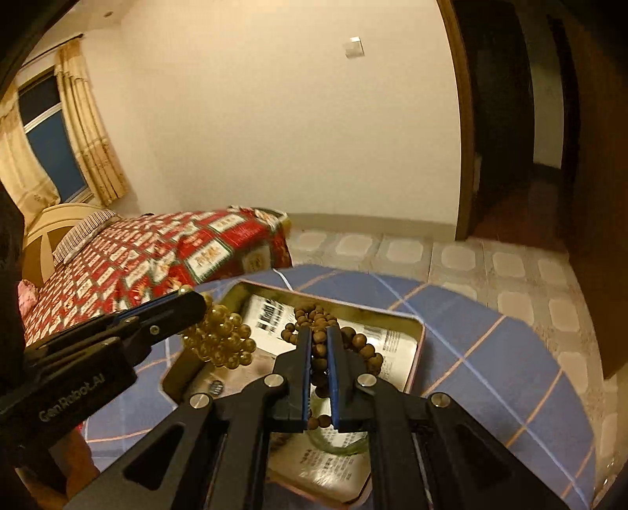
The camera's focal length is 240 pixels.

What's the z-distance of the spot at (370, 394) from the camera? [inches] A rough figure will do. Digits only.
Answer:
3
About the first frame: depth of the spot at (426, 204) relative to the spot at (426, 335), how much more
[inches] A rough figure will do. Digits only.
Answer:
37
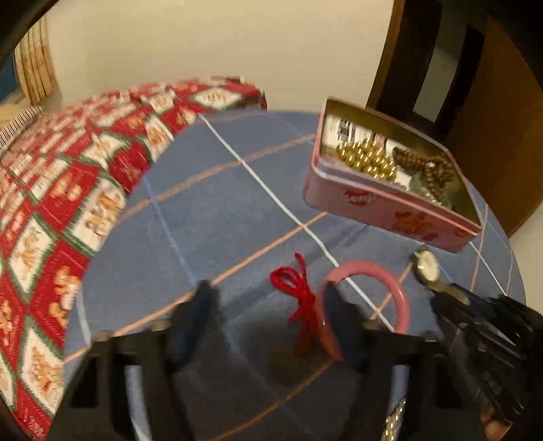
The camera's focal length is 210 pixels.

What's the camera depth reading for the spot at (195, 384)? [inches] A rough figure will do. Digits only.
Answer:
4
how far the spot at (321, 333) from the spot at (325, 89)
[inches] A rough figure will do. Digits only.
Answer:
52
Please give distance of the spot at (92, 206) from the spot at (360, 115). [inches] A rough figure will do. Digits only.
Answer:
13
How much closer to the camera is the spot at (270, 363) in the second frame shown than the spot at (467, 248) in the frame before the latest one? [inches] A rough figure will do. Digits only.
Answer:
39
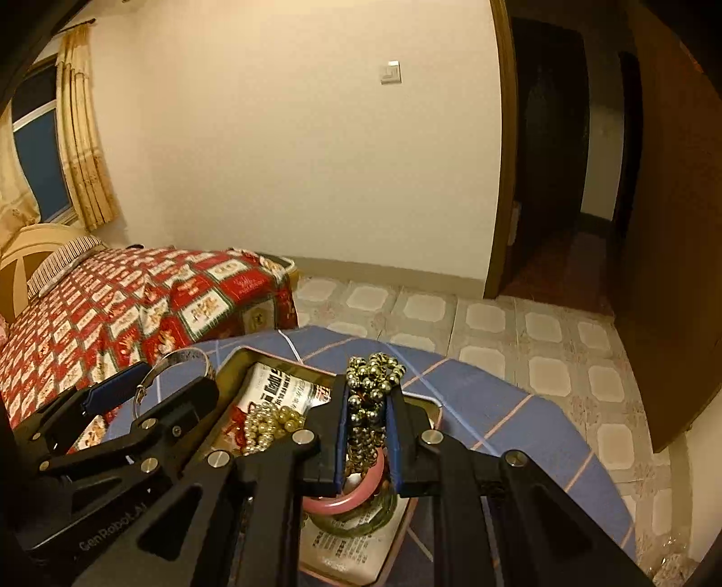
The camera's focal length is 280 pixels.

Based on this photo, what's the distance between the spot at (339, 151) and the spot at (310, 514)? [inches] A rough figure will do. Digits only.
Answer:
50
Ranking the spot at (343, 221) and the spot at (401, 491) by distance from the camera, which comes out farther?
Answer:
spot at (343, 221)
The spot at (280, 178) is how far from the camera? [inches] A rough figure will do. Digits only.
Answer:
49
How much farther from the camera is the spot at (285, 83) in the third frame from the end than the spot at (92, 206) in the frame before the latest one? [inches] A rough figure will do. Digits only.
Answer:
31
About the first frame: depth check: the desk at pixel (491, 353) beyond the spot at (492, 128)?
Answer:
No.
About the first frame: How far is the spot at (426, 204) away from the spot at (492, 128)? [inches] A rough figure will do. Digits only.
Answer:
66
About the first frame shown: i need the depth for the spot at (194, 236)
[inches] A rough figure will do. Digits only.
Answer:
20
